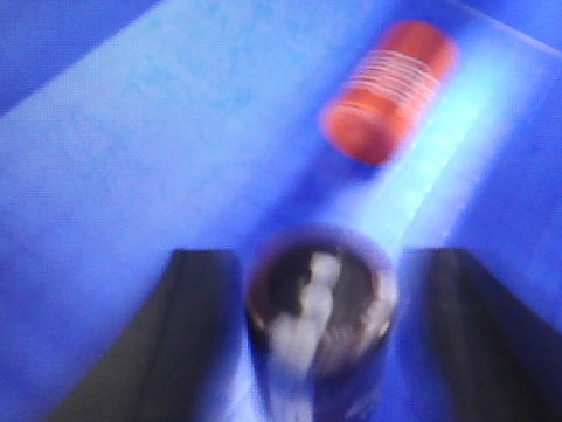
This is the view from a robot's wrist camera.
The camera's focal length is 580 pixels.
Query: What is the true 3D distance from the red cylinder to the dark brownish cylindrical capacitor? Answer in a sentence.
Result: The red cylinder and the dark brownish cylindrical capacitor sit about 214 mm from each other.
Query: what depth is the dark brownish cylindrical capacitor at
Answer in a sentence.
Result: In camera coordinates, the dark brownish cylindrical capacitor has a depth of 113 mm.
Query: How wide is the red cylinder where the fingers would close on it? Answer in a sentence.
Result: The red cylinder measures 45 mm across.
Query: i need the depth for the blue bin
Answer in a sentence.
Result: The blue bin lies at roughly 332 mm from the camera.
